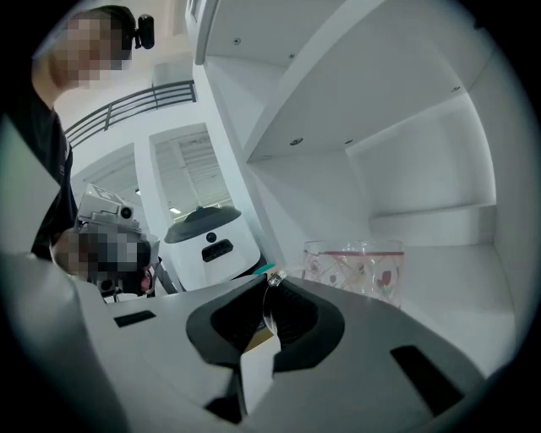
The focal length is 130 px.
[request] The spot at column 183, row 228 — depth? Report lengths in m. Round it.
[reply] 0.59 metres
[request] In terms of distance to the camera, which is greater: the spot at column 361, row 215 or the spot at column 279, row 207?
[reply] the spot at column 361, row 215
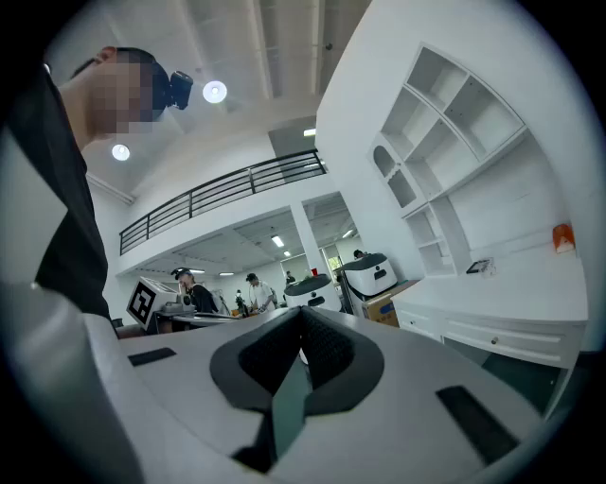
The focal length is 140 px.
[request] The spot at column 285, row 169 — depth? Report lengths in m. Round it.
[reply] 2.88 metres
[request] In terms of distance to the camera, which is greater: the spot at column 182, row 257 or the spot at column 209, row 200?
[reply] the spot at column 182, row 257
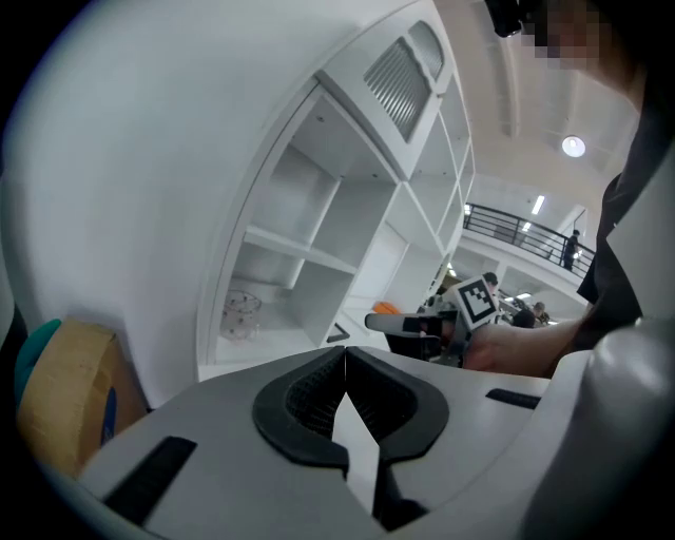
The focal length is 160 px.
[request] The spot at column 383, row 240 — depth? Report lengths in m. Round it.
[reply] 0.82 metres
[request] In terms of distance to the camera, which is greater: the spot at column 439, row 261 or the spot at column 348, row 200?
[reply] the spot at column 439, row 261
